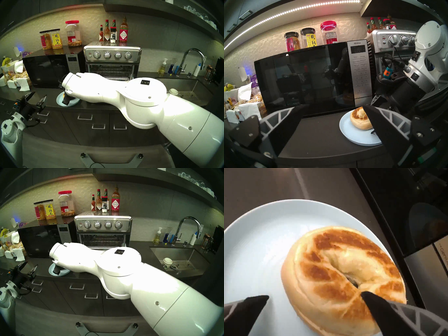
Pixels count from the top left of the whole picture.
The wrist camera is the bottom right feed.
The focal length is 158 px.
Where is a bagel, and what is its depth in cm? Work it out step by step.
Position in the image: (343, 283)
Edge pixels: (296, 241), (368, 309)
Size in the image = √((368 − 296)² + (309 − 241)²) = 99 px
Actual size ≈ 7.4 cm
Depth = focal length × actual size ÷ size in the image = 158 × 7.4 ÷ 99 = 11.8 cm
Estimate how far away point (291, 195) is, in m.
0.19
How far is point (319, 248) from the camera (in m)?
0.12
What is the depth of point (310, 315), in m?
0.11
